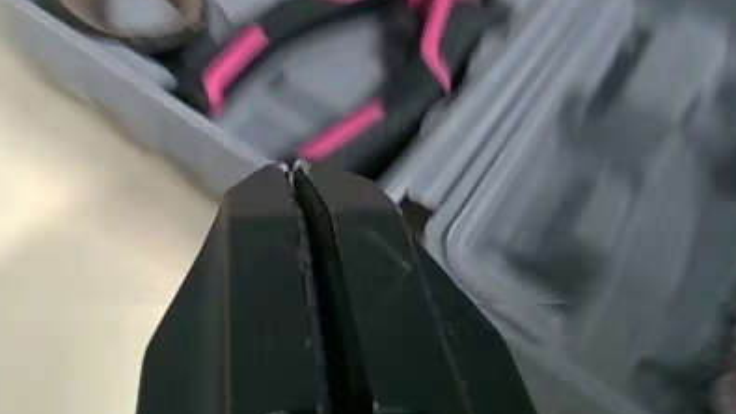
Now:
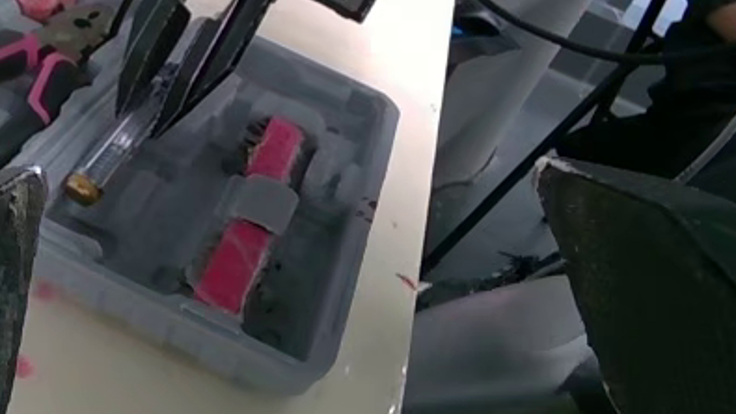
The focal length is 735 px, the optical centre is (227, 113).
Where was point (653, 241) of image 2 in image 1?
on the gripper
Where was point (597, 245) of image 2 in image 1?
on the gripper
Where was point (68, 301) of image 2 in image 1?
hidden
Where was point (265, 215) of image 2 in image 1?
out of view
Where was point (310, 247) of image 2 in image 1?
out of view
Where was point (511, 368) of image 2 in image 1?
out of view
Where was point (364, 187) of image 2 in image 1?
out of view
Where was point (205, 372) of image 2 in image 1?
out of view
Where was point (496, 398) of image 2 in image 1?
out of view
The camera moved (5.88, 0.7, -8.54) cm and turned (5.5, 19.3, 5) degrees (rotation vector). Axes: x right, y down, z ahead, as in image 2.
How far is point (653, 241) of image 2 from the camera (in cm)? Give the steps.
Match in image 1: it moves with the camera, so can't triangulate
Estimated depth ≈ 7.8 cm
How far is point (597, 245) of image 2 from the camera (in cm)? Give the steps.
Match in image 1: it moves with the camera, so can't triangulate
Estimated depth ≈ 9.0 cm
